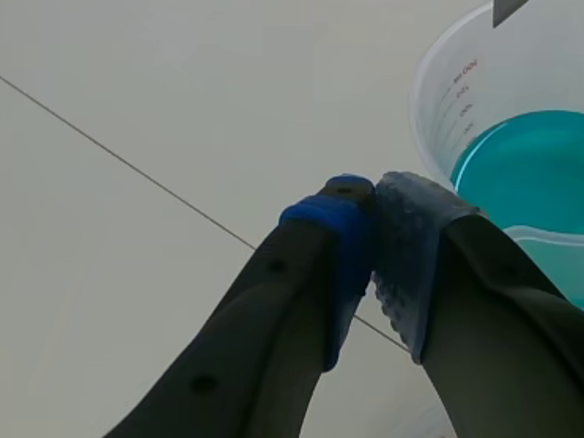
Question: Check: pixel (16, 326) nearer than 70 centimetres to camera?
Answer: Yes.

Question: Which is closer to the camera if you compare pixel (162, 222) and pixel (362, 377)? Tell me briefly.
Answer: Pixel (362, 377), it seems.

Question: Which object has the greater depth, pixel (304, 178) or pixel (219, 13)? Tell me briefly.
Answer: Pixel (219, 13), I'd say.

